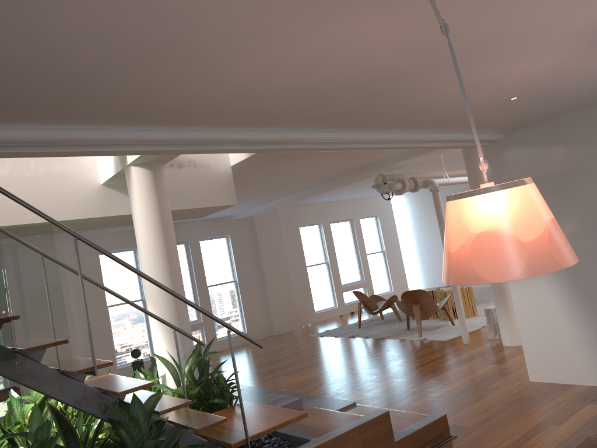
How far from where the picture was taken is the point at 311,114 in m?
3.03

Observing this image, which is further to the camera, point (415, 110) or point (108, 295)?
point (108, 295)

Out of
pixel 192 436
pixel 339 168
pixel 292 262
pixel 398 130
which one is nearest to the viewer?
pixel 192 436

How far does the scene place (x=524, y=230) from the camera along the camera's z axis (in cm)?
129

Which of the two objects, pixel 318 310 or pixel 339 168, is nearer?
pixel 339 168

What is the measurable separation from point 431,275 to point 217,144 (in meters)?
12.0

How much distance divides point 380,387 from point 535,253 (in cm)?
471

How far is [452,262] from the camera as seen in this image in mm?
1395

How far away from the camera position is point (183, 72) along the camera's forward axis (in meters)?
2.07

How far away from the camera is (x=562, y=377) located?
4.64 m

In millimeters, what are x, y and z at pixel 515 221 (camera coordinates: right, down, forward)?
(543, -5, 1294)

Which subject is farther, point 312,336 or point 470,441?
point 312,336

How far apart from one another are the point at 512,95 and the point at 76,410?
4.00 metres

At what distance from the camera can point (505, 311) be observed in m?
6.40

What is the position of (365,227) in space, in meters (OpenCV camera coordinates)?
(1.79, 0.10, 13.88)

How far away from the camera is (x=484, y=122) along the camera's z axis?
13.9 ft

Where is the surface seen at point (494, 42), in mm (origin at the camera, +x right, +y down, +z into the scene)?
(907, -839, 2397)

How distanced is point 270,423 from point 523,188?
2528 mm

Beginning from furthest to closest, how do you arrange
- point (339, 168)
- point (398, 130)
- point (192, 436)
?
point (339, 168), point (398, 130), point (192, 436)

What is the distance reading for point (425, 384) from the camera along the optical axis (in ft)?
17.8

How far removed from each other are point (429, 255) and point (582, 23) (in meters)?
12.2

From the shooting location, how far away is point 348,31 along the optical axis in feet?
6.48

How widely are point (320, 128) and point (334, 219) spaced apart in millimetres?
9763
